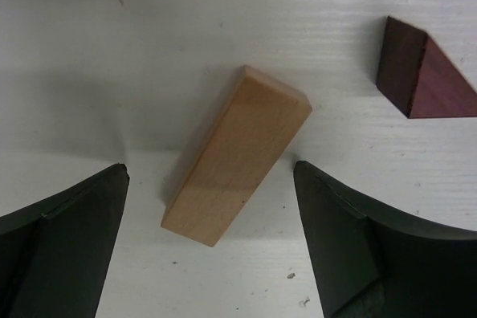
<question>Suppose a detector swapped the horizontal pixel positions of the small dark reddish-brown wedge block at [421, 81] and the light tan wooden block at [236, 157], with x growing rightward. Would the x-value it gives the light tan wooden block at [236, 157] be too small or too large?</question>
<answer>too large</answer>
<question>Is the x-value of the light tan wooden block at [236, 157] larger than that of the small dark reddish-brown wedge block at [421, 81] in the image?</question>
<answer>no</answer>
